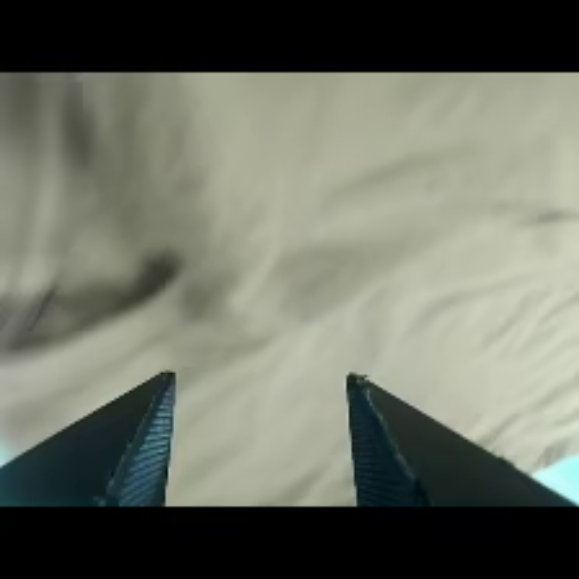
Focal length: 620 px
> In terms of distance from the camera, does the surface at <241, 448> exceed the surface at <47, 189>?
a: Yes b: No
a: Yes
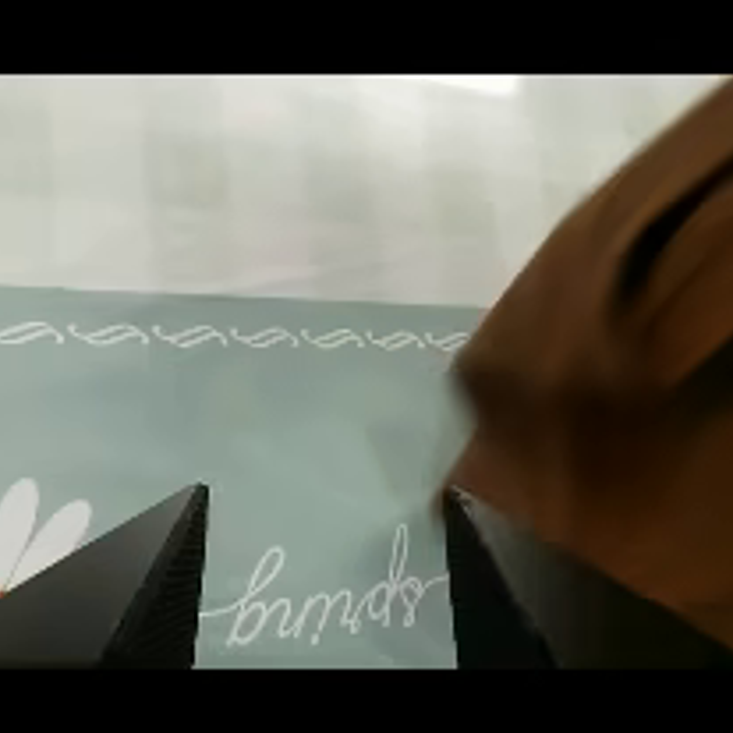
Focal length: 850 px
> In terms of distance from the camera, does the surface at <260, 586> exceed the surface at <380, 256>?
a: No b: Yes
a: No
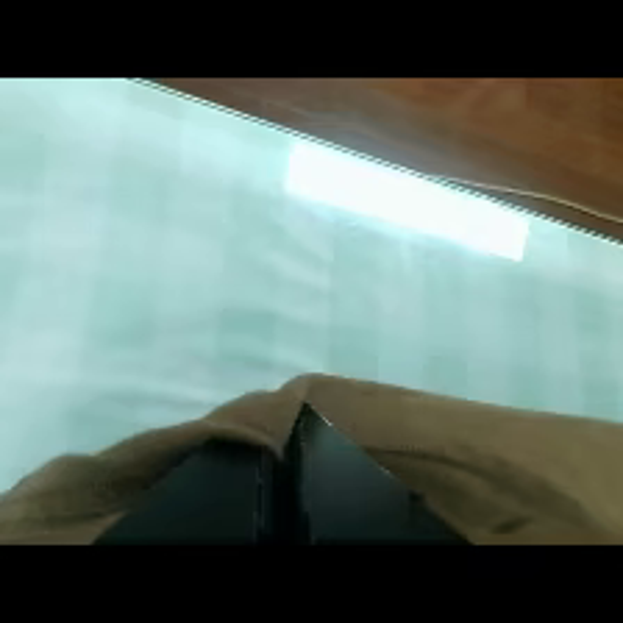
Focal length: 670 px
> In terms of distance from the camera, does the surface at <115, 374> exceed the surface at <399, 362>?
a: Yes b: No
b: No
